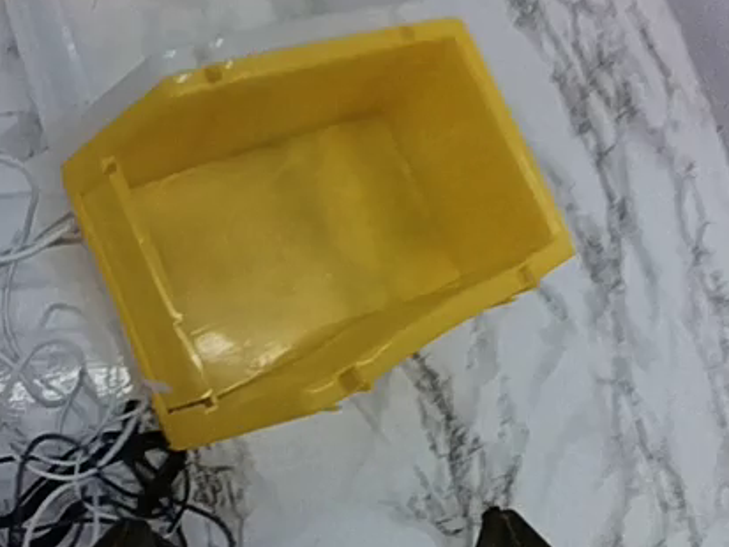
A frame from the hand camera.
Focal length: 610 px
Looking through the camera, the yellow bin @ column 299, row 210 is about 29 cm away.
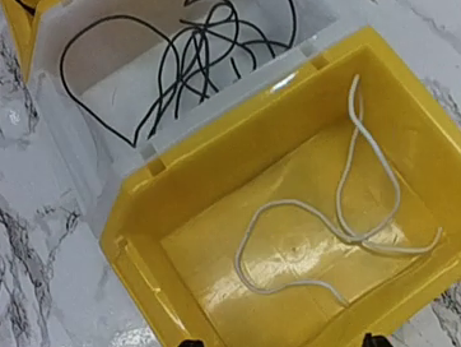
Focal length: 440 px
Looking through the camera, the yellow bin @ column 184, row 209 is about 23 cm away.
